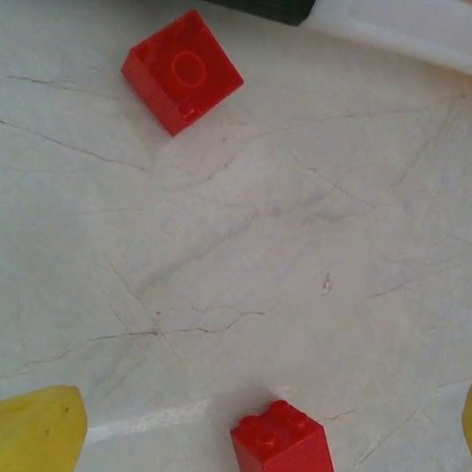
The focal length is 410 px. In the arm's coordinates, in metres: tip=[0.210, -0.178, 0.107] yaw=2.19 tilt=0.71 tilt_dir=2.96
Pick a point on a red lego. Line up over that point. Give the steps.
Red lego: at (281, 453)
Spot straight below the gripper: (158, 339)
Gap right in the image: about 0.041 m
Gap up in the image: about -0.045 m
Image right, in the arm's axes = (cos(yaw), sin(yaw)) = (cos(2.19), sin(2.19)) = (-0.580, 0.814)
Image up, in the arm's axes = (-sin(yaw), cos(yaw)) = (-0.814, -0.580)
Move = gap right * image right + gap up * image up = 0.041 * (-0.580, 0.814) + (-0.045) * (-0.814, -0.580) = (0.013, 0.059) m
New position = tip + move = (0.210, -0.178) + (0.013, 0.059) = (0.223, -0.119) m
Distance to move = sqrt(0.013^2 + 0.059^2) = 0.060 m
Lined up before the move (within 0.02 m)? 0.060 >= 0.02, so no
